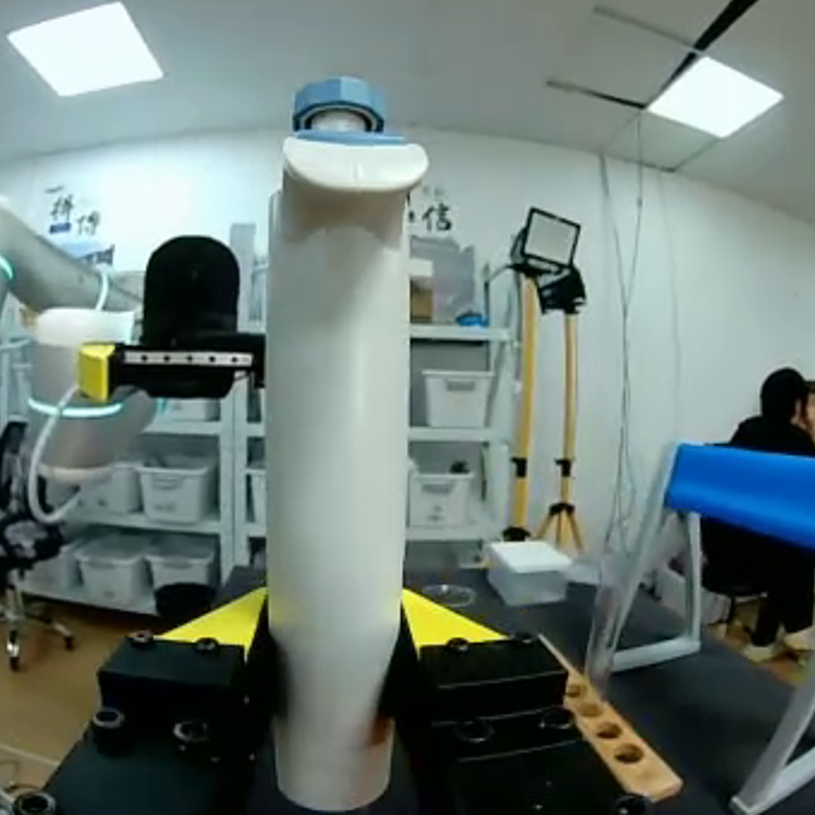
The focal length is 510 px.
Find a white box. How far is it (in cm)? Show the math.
Location: (456, 391)
Edges: (427, 399), (487, 399)
Apparent size = 487 - 427 = 60 px
True size: about 25.4 cm
Depth = focal length * true size / apparent size = 510 * 25.4 / 60 = 215.9 cm
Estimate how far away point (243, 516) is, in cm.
205.2
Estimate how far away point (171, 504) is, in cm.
198.8
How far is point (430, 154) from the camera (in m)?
2.544
